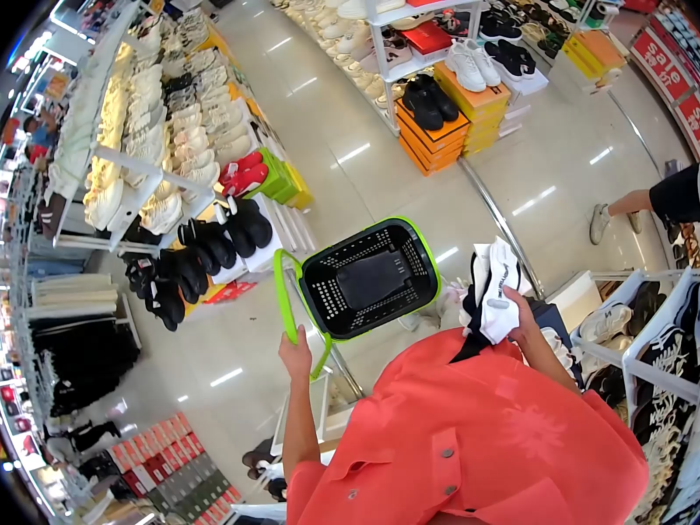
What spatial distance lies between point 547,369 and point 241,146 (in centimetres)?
145.9

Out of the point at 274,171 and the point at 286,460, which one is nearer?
the point at 286,460

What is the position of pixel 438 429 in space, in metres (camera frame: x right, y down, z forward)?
(0.101, 0.197, 0.259)

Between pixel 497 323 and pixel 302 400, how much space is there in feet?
1.352

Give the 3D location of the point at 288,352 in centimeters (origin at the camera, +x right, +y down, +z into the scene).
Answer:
(-13.4, 19.1, 54.4)

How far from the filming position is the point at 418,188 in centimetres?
140.3

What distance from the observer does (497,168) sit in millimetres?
1500

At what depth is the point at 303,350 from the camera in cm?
56.5

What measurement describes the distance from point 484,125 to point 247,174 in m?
1.149

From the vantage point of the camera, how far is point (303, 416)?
18.47 inches

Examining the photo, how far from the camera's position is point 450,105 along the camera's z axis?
3.033 ft

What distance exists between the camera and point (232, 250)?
1.163 m

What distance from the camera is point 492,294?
443 mm

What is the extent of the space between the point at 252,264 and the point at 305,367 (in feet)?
2.479

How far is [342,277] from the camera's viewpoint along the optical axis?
56.29 inches

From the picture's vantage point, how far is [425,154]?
1224 millimetres

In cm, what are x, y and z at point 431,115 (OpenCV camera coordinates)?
(32.5, -60.2, 94.3)

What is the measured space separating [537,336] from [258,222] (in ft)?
3.619

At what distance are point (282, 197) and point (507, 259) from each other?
1.148 m
